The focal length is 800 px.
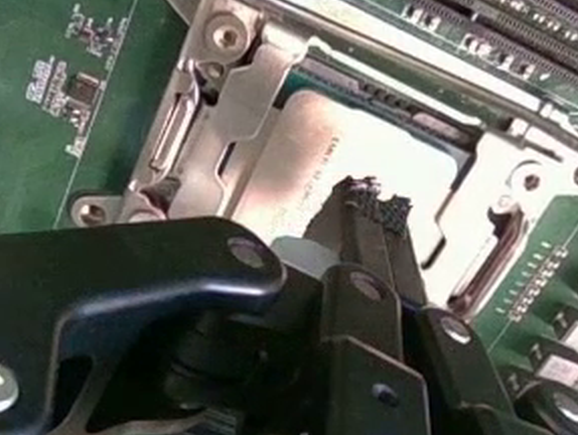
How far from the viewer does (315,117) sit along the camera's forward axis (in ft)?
0.53

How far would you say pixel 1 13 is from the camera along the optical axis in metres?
0.16

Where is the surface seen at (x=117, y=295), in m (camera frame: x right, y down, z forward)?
(-0.020, 0.009, 0.095)

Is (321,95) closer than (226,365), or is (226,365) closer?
(226,365)

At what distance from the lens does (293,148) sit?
0.541 ft

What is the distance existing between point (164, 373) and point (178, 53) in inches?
3.12

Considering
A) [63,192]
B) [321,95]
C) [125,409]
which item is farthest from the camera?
[63,192]

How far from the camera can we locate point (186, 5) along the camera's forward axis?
0.16 m

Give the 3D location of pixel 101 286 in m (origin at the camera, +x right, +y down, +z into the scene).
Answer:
(-0.022, 0.008, 0.094)

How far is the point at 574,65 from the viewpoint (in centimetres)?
16.2

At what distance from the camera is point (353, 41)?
0.16 m

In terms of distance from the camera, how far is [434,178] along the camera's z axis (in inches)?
6.54

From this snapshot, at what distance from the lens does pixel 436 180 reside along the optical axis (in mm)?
166

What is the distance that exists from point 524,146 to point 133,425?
10.1cm

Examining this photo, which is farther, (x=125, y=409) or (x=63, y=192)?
(x=63, y=192)

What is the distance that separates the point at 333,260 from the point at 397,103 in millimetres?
41

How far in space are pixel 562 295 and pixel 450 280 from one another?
0.03 m

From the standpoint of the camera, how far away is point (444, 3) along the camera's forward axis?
0.16 metres

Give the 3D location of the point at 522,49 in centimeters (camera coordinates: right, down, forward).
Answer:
(4.6, -3.3, 15.9)

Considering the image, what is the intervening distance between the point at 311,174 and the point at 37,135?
2.36 inches

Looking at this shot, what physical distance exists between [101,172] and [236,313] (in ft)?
0.26

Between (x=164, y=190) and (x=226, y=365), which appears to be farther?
(x=164, y=190)

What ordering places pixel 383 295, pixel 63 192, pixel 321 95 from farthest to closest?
pixel 63 192, pixel 321 95, pixel 383 295
